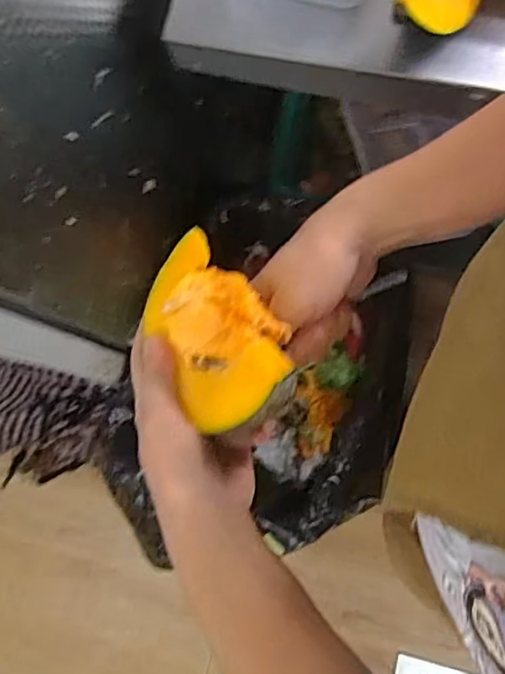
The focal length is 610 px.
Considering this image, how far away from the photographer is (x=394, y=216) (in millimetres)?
354

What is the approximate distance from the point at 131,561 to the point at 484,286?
1.123m

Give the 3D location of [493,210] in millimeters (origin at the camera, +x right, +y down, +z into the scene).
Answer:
(143, -77, 346)

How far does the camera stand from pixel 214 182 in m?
0.786

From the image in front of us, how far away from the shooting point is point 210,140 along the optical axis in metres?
0.748

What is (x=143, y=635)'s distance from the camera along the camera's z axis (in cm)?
121.8

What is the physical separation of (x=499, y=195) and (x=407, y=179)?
0.175 ft

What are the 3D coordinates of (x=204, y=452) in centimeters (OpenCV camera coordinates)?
(-2.5, 6.2, 34.9)

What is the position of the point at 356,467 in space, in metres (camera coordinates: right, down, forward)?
(0.140, 0.164, 0.800)

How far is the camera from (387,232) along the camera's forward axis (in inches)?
14.12

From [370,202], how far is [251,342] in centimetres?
10.9

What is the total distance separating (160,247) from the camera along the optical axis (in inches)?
30.55

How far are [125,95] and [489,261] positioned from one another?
48.8 centimetres

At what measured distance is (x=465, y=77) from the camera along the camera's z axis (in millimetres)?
478

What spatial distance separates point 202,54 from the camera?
0.532 meters

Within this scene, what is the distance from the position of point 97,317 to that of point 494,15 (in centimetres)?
49.7

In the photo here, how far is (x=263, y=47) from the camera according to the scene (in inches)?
19.87
